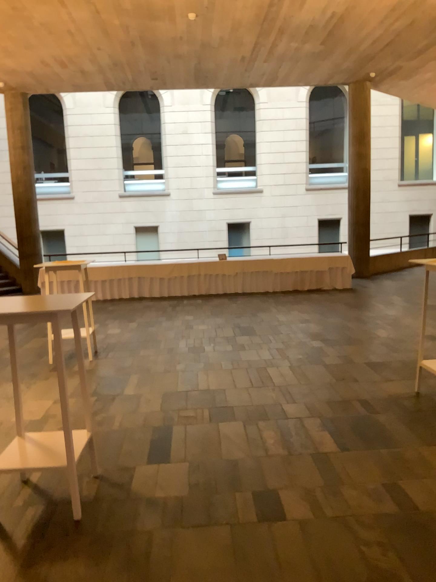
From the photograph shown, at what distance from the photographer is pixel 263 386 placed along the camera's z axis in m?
4.55

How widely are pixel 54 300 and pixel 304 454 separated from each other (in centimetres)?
189

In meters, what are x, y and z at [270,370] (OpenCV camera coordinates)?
(0.54, 0.87, 4.95)

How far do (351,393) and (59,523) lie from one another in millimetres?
2617

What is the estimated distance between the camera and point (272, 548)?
235 centimetres

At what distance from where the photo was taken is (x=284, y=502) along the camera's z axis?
271 centimetres

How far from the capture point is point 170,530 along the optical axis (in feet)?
8.27

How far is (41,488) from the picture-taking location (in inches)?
115

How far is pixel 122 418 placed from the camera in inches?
158

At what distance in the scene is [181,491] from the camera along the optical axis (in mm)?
2881

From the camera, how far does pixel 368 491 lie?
2.77m

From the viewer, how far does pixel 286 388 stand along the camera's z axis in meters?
4.46

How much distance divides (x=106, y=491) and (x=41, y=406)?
161 centimetres

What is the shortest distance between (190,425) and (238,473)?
826mm

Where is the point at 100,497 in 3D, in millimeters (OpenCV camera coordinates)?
(-684, 1244, 2842)

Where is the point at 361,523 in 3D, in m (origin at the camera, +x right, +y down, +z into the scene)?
(0.74, 1.22, 2.50)
